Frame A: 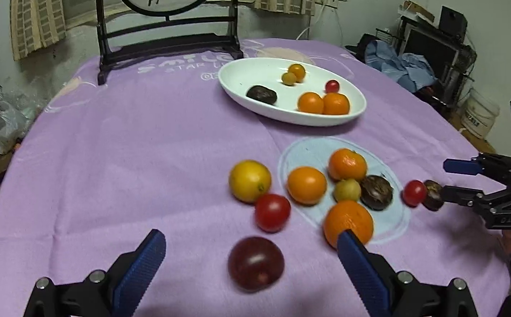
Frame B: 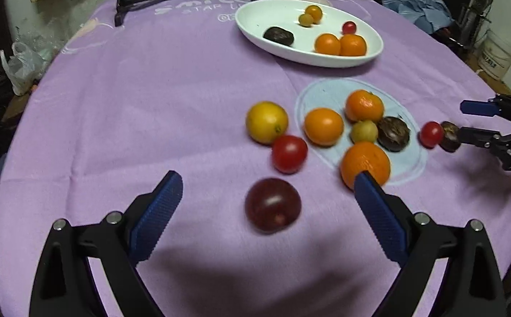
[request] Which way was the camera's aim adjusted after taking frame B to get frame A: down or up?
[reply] Up.
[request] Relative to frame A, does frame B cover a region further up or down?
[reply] Down.
